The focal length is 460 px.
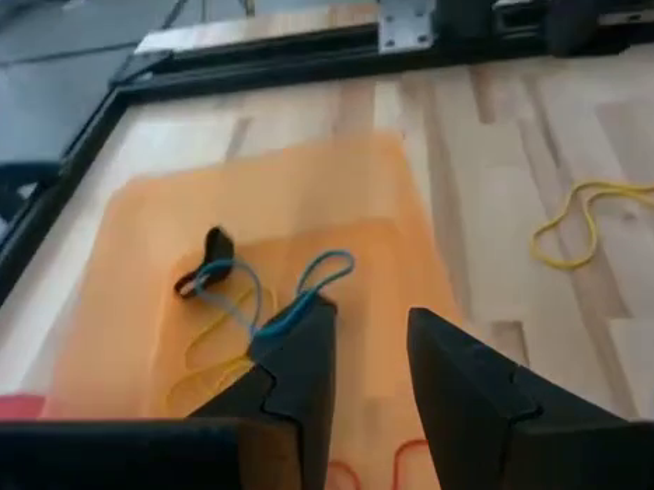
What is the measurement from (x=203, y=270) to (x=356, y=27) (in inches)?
12.95

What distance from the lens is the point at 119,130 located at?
46.7cm

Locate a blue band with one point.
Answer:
(343,255)

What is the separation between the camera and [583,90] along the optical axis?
37.1cm

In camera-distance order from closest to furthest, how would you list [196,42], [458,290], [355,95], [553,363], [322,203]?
[553,363]
[458,290]
[322,203]
[355,95]
[196,42]

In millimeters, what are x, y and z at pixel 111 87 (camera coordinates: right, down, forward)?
(-236, -172, 496)

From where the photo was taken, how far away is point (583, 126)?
34.4cm

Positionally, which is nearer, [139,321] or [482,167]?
[139,321]

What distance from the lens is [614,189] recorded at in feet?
0.98

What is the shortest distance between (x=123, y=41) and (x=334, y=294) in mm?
3097

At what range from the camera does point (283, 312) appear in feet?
0.86

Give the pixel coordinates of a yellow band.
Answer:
[630,191]

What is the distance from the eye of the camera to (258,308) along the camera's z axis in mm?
289

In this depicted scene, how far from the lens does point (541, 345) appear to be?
0.24 meters

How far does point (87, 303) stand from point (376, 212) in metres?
0.19

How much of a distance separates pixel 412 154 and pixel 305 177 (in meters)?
0.10

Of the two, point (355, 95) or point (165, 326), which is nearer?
point (165, 326)

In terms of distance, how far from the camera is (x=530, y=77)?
15.59 inches

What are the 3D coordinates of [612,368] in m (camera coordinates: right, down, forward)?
(0.145, 0.063, 0.226)
